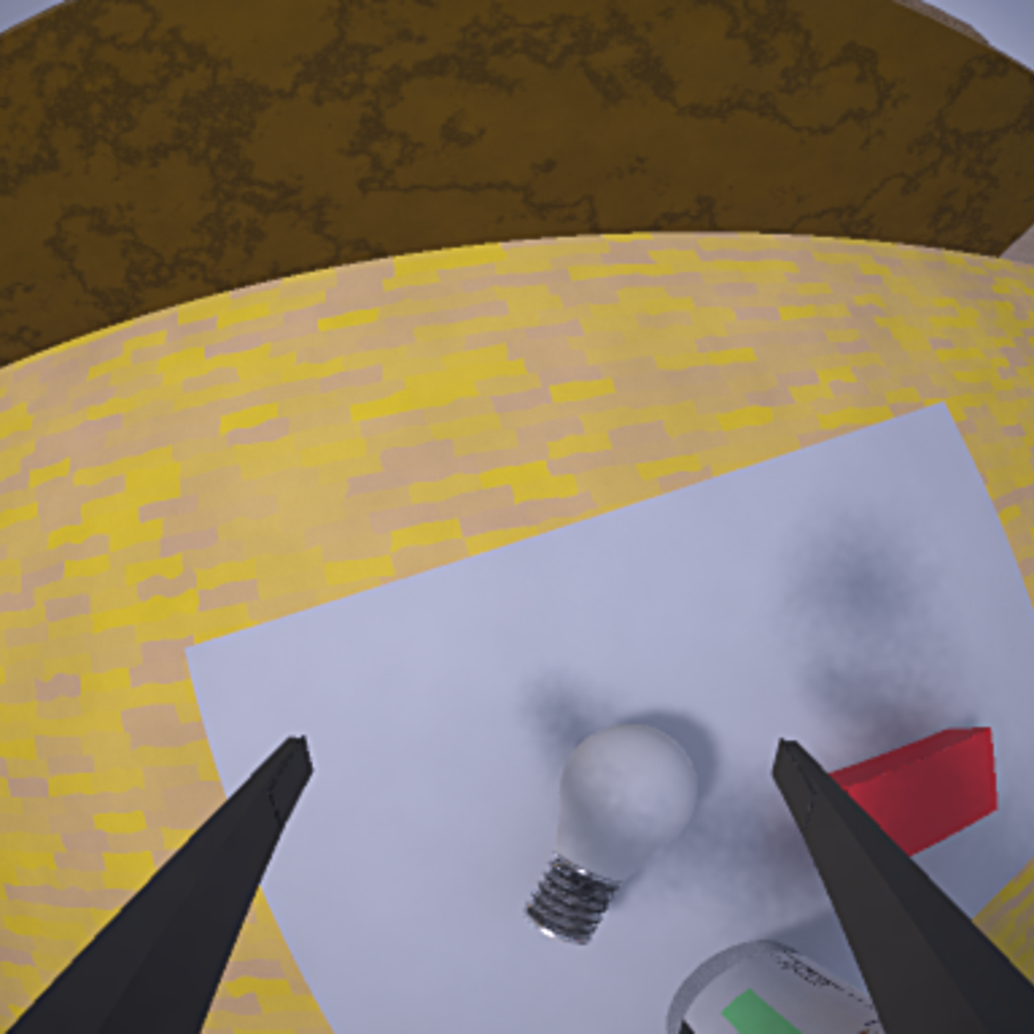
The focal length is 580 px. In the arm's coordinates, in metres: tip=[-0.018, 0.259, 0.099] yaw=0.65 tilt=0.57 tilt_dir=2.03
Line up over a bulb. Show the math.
Bulb: at (609, 825)
Going straight down, the gripper lands at: (508, 735)
Gap right in the image ≈ 0.028 m
Gap up in the image ≈ -0.025 m
Image right, in the arm's axes = (cos(yaw), sin(yaw)) = (cos(0.65), sin(0.65)) = (0.796, 0.605)
Image up, in the arm's axes = (-sin(yaw), cos(yaw)) = (-0.605, 0.796)
Move = gap right × image right + gap up × image up = 0.028 × (0.796, 0.605) + (-0.025) × (-0.605, 0.796) = (0.037, -0.003) m
Target = tip + move = (-0.018, 0.259) + (0.037, -0.003) = (0.019, 0.256) m
Length of the move = √(0.037² + (-0.003)²) = 0.037 m
Already lined up (within 0.02 m)? 0.037 ≥ 0.02, so no
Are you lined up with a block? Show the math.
Block: at (927, 787)
Going straight down, the gripper lands at: (508, 735)
Gap right in the image ≈ 0.165 m
Gap up in the image ≈ -0.032 m
Image right, in the arm's axes = (cos(yaw), sin(yaw)) = (cos(0.65), sin(0.65)) = (0.796, 0.605)
Image up, in the arm's axes = (-sin(yaw), cos(yaw)) = (-0.605, 0.796)
Move = gap right × image right + gap up × image up = 0.165 × (0.796, 0.605) + (-0.032) × (-0.605, 0.796) = (0.151, 0.074) m
Target = tip + move = (-0.018, 0.259) + (0.151, 0.074) = (0.133, 0.333) m
Length of the move = √(0.151² + 0.074²) = 0.168 m
Lined up (within 0.02 m)? 0.168 ≥ 0.02, so no
